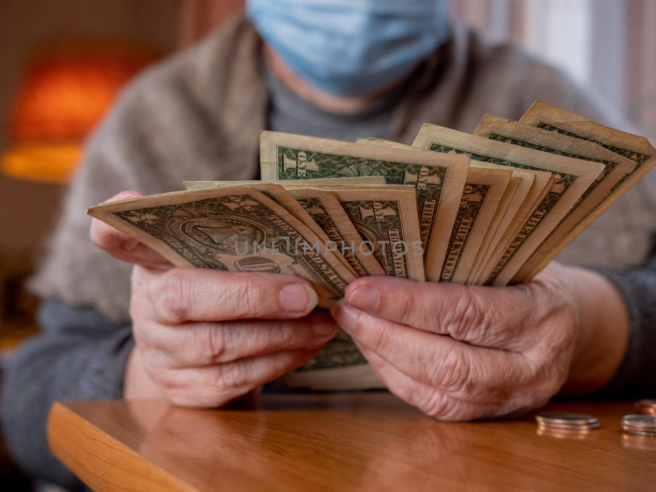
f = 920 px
From the look of it, the worn banknote at (229, 234) is 311 mm from the camera.
The distance from the camera to the silver coin at (568, 425) is 307 mm.
The distance separating the silver coin at (568, 425) and the worn banknote at (229, 234) is roughly 130 mm.
The range from the camera to the point at (425, 390) is 321 mm.
The point at (428, 186) sits 295 mm from the camera.
The point at (394, 219) has a depth from the camera of 300 mm.
